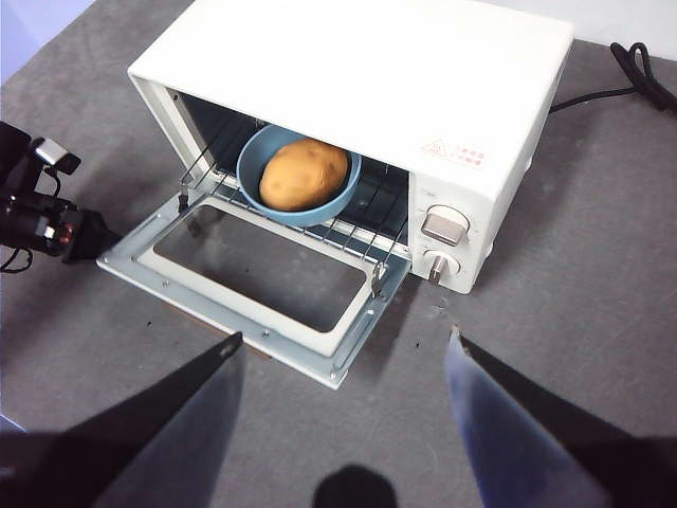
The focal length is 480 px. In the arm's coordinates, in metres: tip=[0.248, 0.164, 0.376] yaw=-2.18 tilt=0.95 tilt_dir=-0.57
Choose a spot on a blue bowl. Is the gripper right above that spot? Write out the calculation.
Blue bowl: pixel (302, 218)
Where the gripper would land: (364, 496)
Error right in the picture ≈ -0.051 m
Error up in the picture ≈ 0.203 m
Picture right, in the arm's axes = (cos(yaw), sin(yaw)) = (cos(-2.18), sin(-2.18)) = (-0.572, -0.820)
Picture up, in the arm's axes = (-sin(yaw), cos(yaw)) = (0.820, -0.572)
Move = error right · picture right + error up · picture up = -0.051 · (-0.572, -0.820) + 0.203 · (0.820, -0.572) = (0.196, -0.074) m
Target = tip + move = (0.248, 0.164) + (0.196, -0.074) = (0.444, 0.090) m
Length of the move = √(0.196² + (-0.074)²) = 0.210 m
Lined up (within 0.02 m)? 0.210 ≥ 0.02, so no
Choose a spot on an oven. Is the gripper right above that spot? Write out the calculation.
Oven: pixel (359, 127)
Where the gripper would land: (364, 496)
Error right in the picture ≈ 0.001 m
Error up in the picture ≈ 0.241 m
Picture right, in the arm's axes = (cos(yaw), sin(yaw)) = (cos(-2.18), sin(-2.18)) = (-0.572, -0.820)
Picture up, in the arm's axes = (-sin(yaw), cos(yaw)) = (0.820, -0.572)
Move = error right · picture right + error up · picture up = 0.001 · (-0.572, -0.820) + 0.241 · (0.820, -0.572) = (0.197, -0.139) m
Target = tip + move = (0.248, 0.164) + (0.197, -0.139) = (0.445, 0.025) m
Length of the move = √(0.197² + (-0.139)²) = 0.241 m
Lined up (within 0.02 m)? 0.241 ≥ 0.02, so no
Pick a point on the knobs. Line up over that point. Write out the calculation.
Knobs: pixel (443, 224)
Where the gripper would land: (364, 496)
Error right in the picture ≈ 0.068 m
Error up in the picture ≈ 0.178 m
Picture right, in the arm's axes = (cos(yaw), sin(yaw)) = (cos(-2.18), sin(-2.18)) = (-0.572, -0.820)
Picture up, in the arm's axes = (-sin(yaw), cos(yaw)) = (0.820, -0.572)
Move = error right · picture right + error up · picture up = 0.068 · (-0.572, -0.820) + 0.178 · (0.820, -0.572) = (0.107, -0.158) m
Target = tip + move = (0.248, 0.164) + (0.107, -0.158) = (0.355, 0.006) m
Length of the move = √(0.107² + (-0.158)²) = 0.191 m
Lined up to begin with (within 0.02 m)? 0.191 ≥ 0.02, so no
